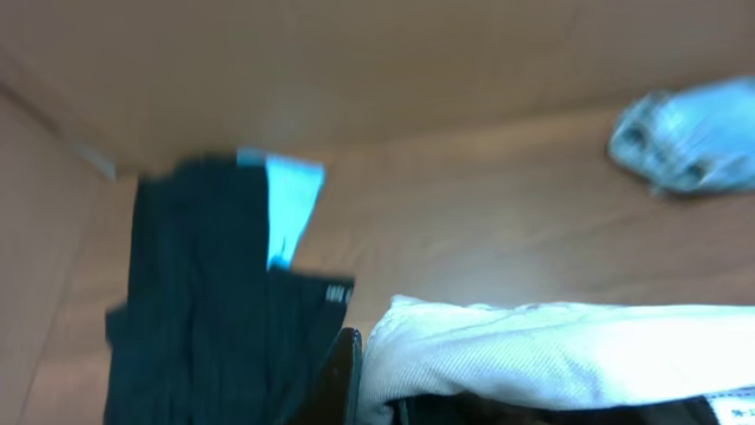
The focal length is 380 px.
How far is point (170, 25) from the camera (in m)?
0.516
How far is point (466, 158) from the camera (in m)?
0.769
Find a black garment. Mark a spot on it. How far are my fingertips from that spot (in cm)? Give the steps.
Where the fingertips would meet: at (375, 349), depth ≈ 9.5 cm
Black garment: at (224, 326), depth ≈ 59.2 cm
Ahead = object depth - fingertip depth = 59.2 - 9.5 = 49.7 cm
Right of the fingertips ≈ -23.9 cm
Down from the fingertips ≈ 14.1 cm
Straight-line distance = √(ahead² + right² + down²) = √(49.7² + (-23.9)² + 14.1²) = 56.9 cm
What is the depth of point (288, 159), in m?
0.798
